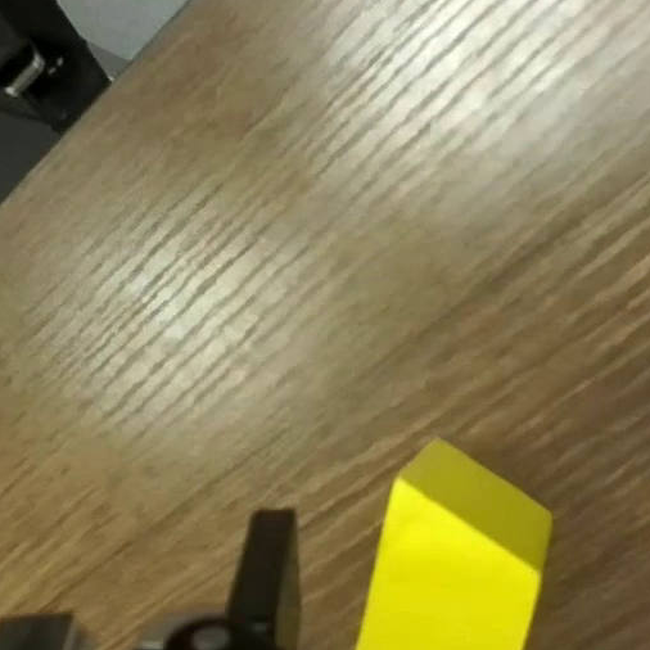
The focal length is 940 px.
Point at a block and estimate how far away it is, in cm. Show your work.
Pixel: (454, 600)
Edges: (371, 572), (533, 617)
Apparent size = √((533 - 371)² + (617 - 572)²) = 168 px
Real size ≈ 2.9 cm
Depth = focal length × real size / apparent size = 940 × 2.9 / 168 = 16.2 cm
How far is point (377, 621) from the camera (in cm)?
16.5
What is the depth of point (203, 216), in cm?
20.4
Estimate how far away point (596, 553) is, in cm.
19.6
